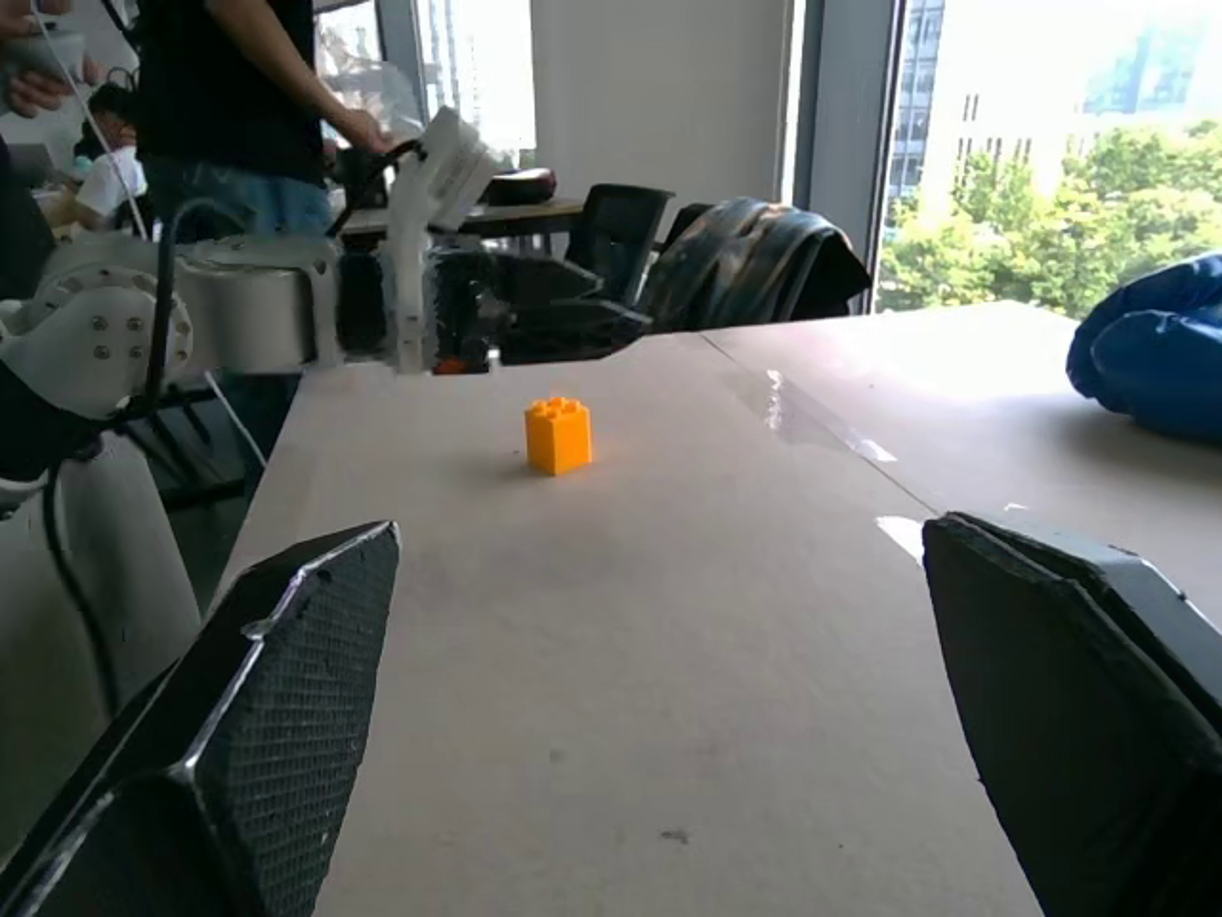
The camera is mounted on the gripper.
Input: Does the yellow cube stretch wider than 0.9 in? (Y/N)
Output: Y.
